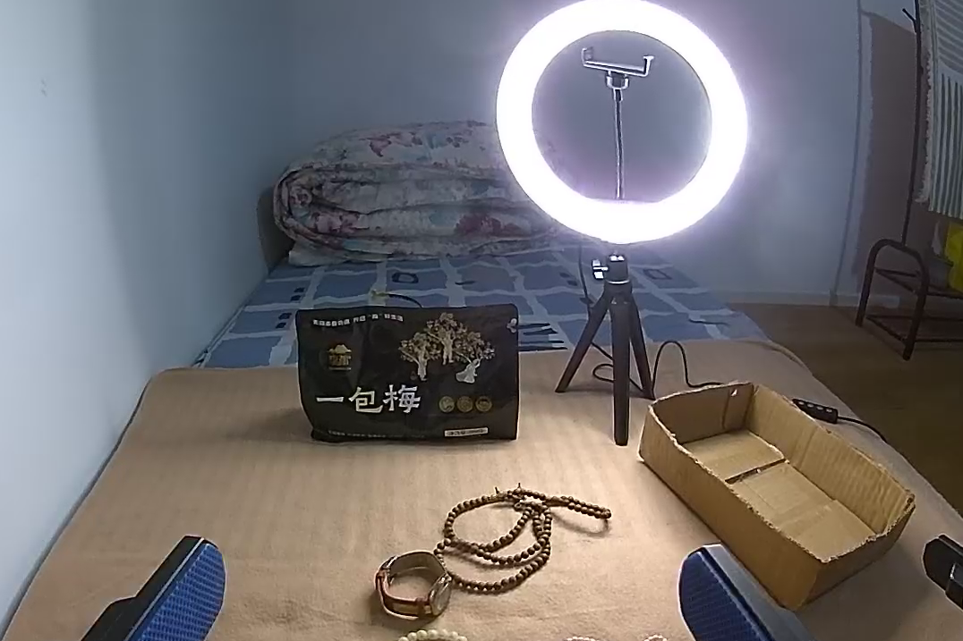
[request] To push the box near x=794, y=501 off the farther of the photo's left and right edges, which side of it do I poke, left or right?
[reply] right
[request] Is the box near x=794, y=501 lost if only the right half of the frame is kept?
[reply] no
